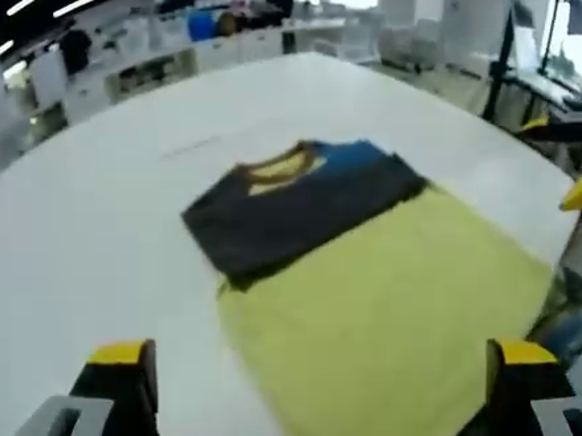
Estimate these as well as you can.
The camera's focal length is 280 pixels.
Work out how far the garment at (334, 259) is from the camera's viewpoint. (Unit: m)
The garment at (334, 259) sits about 0.306m away.
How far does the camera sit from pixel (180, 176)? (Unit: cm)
About 44.9cm from the camera.
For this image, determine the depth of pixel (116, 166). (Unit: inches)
It's 19.9in away.
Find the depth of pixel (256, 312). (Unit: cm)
That's 26.4cm.
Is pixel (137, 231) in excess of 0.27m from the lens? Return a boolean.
True
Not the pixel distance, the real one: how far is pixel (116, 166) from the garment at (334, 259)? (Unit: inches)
Best guess: 19.4in.
